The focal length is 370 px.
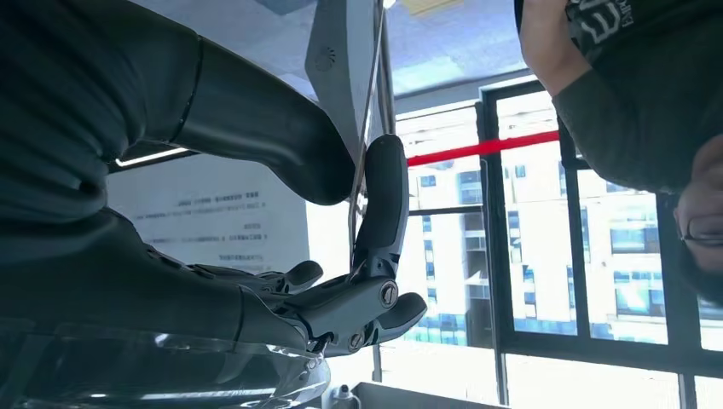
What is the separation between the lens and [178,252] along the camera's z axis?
3.659 metres

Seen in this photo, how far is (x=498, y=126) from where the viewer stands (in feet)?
10.747

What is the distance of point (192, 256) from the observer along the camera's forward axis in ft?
11.744

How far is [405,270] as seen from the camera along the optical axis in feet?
12.195
